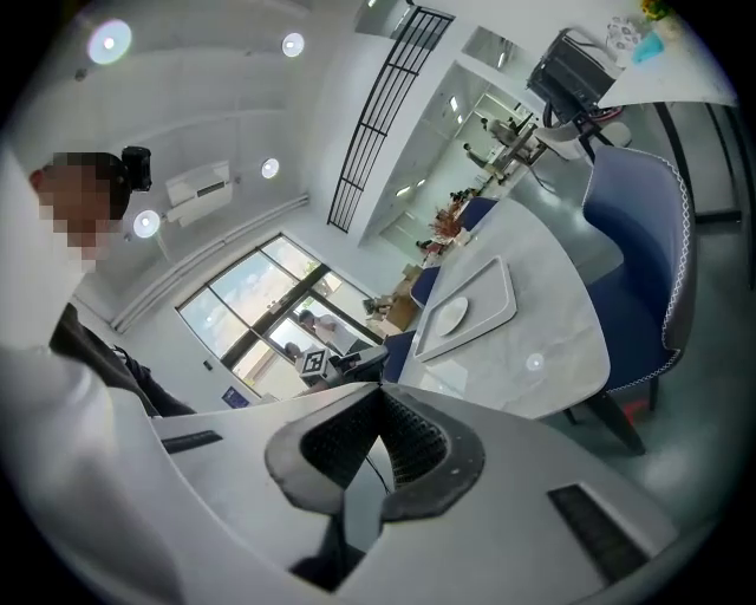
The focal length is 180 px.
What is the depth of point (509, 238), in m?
0.53
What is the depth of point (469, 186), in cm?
481.5
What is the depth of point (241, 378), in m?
2.66
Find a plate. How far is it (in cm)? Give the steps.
Pixel: (454, 313)
Endpoints: (437, 334), (464, 297)
Apparent span = √((464 - 437)² + (334 - 297)²) = 46 px
Physical span ≈ 15.4 cm
Depth = focal length · physical span / apparent span = 180 · 15.4 / 46 = 60.3 cm
